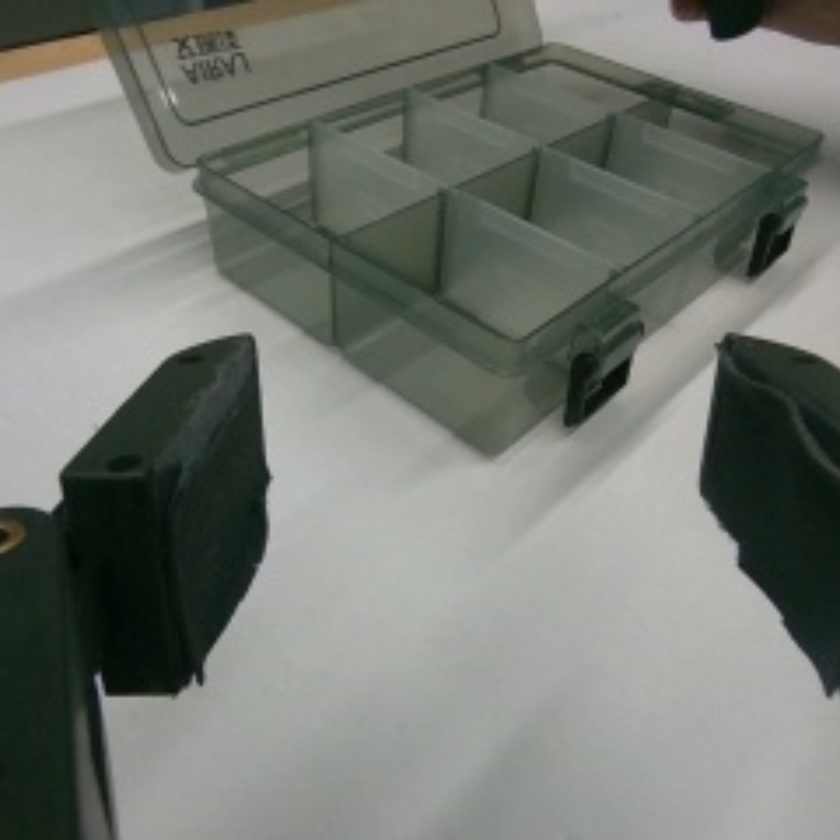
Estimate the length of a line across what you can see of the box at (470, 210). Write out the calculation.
Physical size ≈ 19.9 cm
Opposite edges: (109, 48), (684, 307)
Apparent size = sqrt((684 - 109)^2 + (307 - 48)^2) = 631 px
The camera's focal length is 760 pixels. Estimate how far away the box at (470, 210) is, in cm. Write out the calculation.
Depth = focal length * physical size / apparent size = 760 * 19.9 / 631 = 24.0 cm
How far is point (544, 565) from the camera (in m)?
0.182
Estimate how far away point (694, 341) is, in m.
0.253
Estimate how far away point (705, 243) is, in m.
0.237
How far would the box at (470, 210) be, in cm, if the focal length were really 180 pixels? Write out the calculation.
Depth = focal length * physical size / apparent size = 180 * 19.9 / 631 = 5.7 cm
